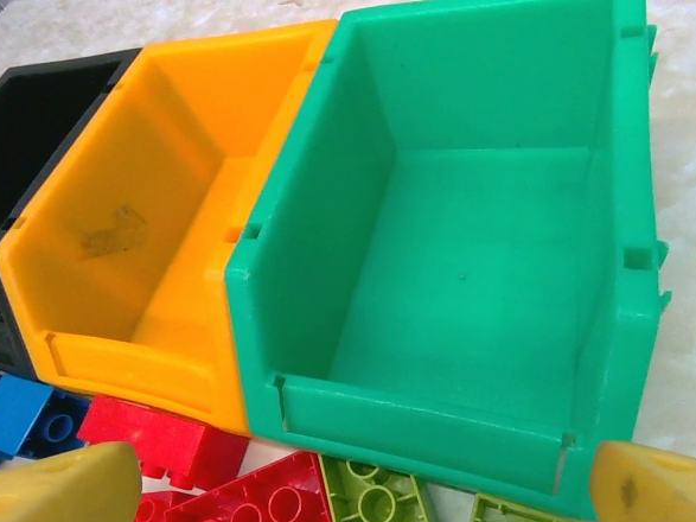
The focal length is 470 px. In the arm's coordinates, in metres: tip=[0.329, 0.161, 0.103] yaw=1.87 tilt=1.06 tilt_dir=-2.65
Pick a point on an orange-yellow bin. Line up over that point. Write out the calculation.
Orange-yellow bin: pixel (110, 263)
Where the gripper would land: (439, 516)
Offset right in the picture ≈ -0.153 m
Offset up in the picture ≈ 0.119 m
Picture right, in the arm's axes = (cos(yaw), sin(yaw)) = (cos(1.87), sin(1.87)) = (-0.295, 0.956)
Picture up, in the arm's axes = (-sin(yaw), cos(yaw)) = (-0.956, -0.295)
Move = offset right * picture right + offset up * picture up = -0.153 * (-0.295, 0.956) + 0.119 * (-0.956, -0.295) = (-0.069, -0.181) m
Goal = tip + move = (0.329, 0.161) + (-0.069, -0.181) = (0.260, -0.020) m
Distance to move = sqrt((-0.069)^2 + (-0.181)^2) = 0.194 m
Lined up already (within 0.02 m)? 0.194 >= 0.02, so no
